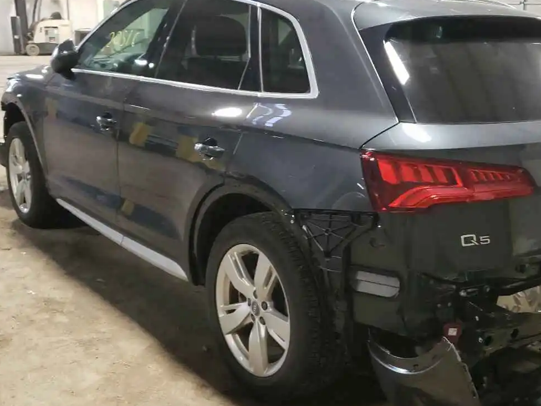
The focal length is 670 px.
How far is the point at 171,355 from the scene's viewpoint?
3135 mm

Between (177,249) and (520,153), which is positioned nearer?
(520,153)

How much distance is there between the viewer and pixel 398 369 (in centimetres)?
212

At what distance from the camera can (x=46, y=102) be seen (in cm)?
419

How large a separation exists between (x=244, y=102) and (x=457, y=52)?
0.85 metres

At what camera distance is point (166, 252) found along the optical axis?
10.4ft

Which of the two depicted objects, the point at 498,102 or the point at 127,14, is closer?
the point at 498,102

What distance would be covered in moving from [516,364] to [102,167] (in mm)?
2285

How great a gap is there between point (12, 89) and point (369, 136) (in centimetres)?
330

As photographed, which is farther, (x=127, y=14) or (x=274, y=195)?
(x=127, y=14)

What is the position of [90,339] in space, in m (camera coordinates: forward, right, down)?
(3.30, -0.85, 0.65)

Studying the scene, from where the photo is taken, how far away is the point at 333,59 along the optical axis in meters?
2.37

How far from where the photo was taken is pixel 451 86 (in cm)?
222

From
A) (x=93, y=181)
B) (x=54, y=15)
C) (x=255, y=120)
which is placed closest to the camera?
(x=255, y=120)

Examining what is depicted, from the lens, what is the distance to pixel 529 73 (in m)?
2.42

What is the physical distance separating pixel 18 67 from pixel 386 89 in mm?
19067

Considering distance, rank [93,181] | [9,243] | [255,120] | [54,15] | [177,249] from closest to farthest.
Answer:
[255,120]
[177,249]
[93,181]
[9,243]
[54,15]

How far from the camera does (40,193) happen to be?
4.63 meters

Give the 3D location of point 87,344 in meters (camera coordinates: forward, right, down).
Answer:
(3.24, -0.85, 0.67)

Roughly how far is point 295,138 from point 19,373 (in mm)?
1632

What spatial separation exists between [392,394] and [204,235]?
3.67 ft

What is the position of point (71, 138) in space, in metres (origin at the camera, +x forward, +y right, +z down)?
(3.90, -1.11, -0.36)

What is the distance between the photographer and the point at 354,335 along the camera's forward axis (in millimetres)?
2295
